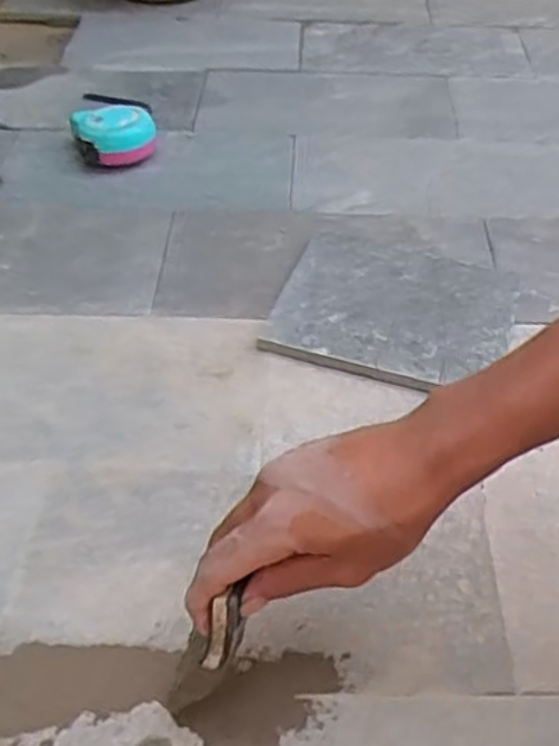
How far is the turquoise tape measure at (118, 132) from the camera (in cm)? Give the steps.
Opposite edges: (71, 133), (157, 133)
Actual span ≈ 9.0 cm
Span in pixels = 157 - 71 = 86 px
Focal length ≈ 790 px
Distance from the camera = focal length · actual span / span in pixels = 790 · 9.0 / 86 = 82.7 cm
